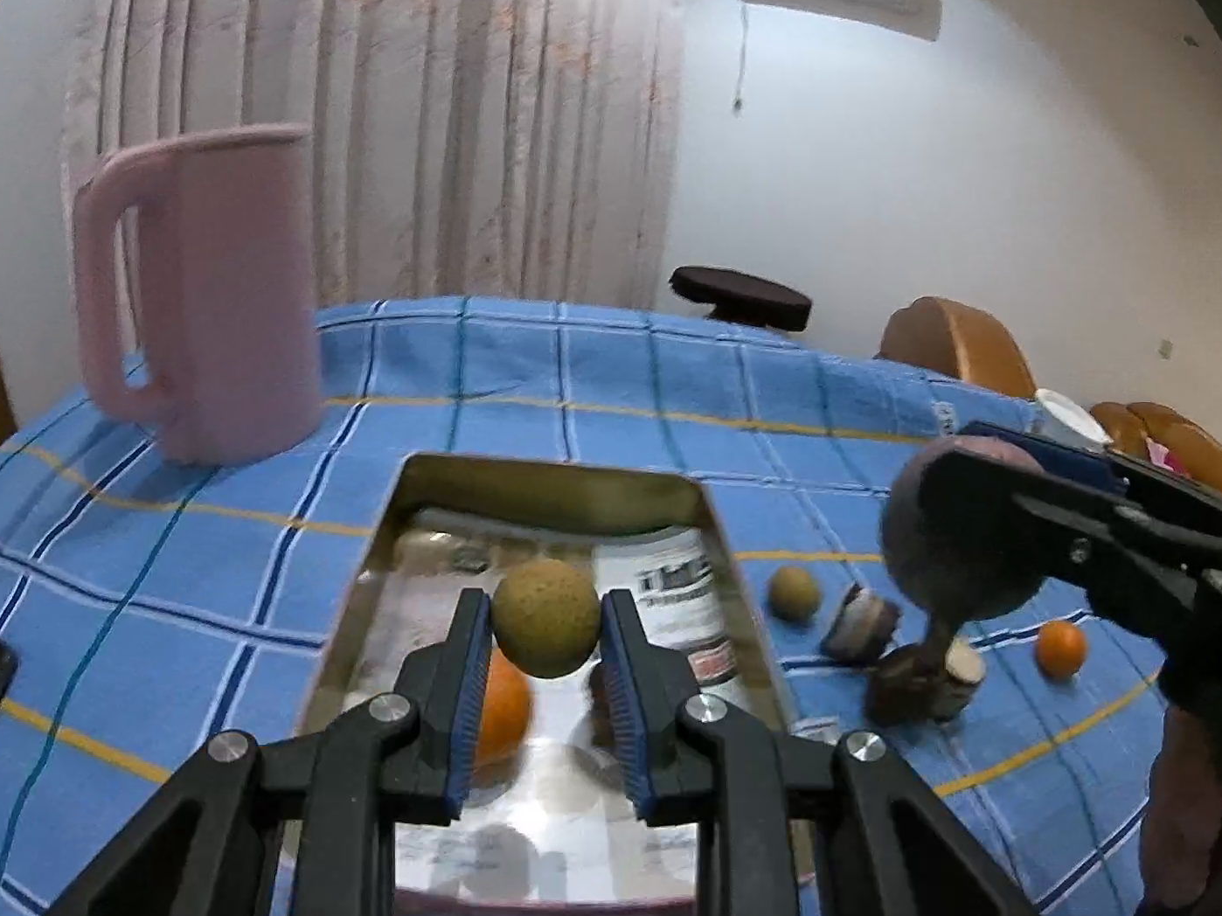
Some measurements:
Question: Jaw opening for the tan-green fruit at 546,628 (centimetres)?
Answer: 2.3

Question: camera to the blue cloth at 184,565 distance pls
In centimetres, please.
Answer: 22.7

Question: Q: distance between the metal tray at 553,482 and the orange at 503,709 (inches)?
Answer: 5.1

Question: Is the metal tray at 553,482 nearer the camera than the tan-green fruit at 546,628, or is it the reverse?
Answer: tan-green fruit

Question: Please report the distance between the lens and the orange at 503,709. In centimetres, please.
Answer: 15.7

